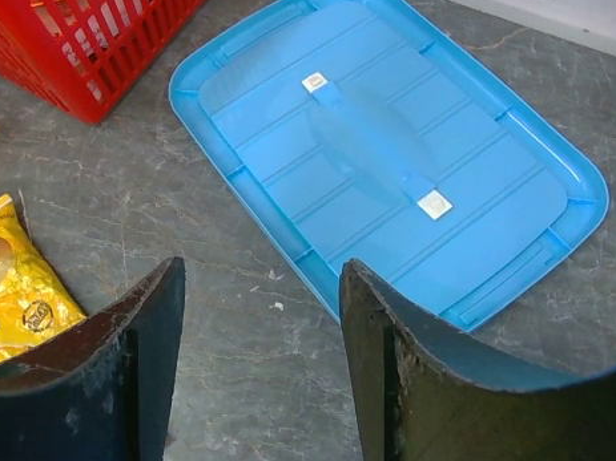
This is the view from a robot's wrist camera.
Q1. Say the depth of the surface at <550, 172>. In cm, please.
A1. about 43.8 cm

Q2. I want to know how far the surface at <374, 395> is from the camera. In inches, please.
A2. about 4.2 in

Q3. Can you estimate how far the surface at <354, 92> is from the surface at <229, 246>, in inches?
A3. about 7.1 in

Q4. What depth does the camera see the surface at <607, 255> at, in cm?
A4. about 41.8 cm

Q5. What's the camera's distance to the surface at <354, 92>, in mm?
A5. about 468 mm

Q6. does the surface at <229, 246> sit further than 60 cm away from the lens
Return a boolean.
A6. false

